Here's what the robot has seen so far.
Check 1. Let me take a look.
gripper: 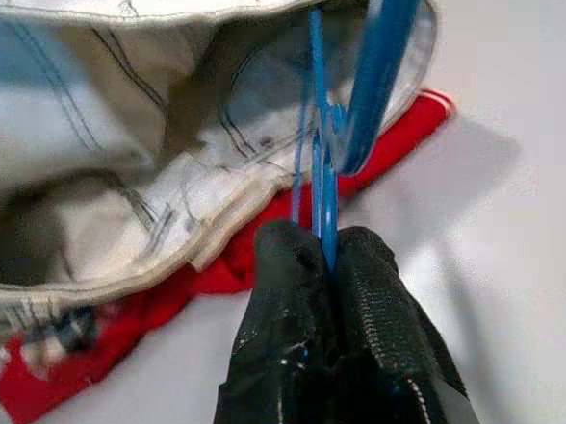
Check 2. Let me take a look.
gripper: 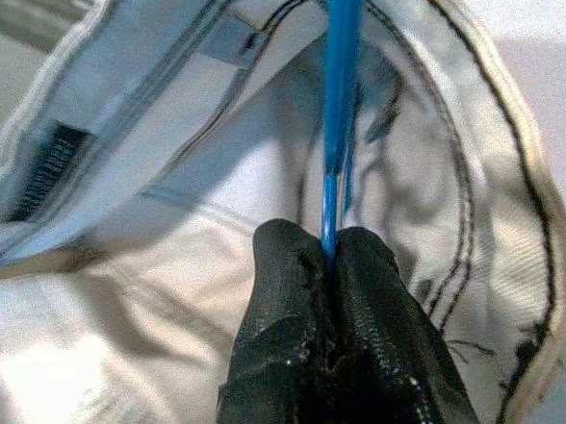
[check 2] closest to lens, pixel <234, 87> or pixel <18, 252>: pixel <234, 87>
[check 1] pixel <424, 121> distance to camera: 0.238 m
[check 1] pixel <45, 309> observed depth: 0.204 m
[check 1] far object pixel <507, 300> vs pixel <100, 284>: pixel <100, 284>
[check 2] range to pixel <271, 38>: 0.135 m
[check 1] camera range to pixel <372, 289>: 0.067 m
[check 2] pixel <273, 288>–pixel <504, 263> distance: 0.058 m
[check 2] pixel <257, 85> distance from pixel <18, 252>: 0.138 m
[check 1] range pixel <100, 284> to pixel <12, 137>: 0.094 m
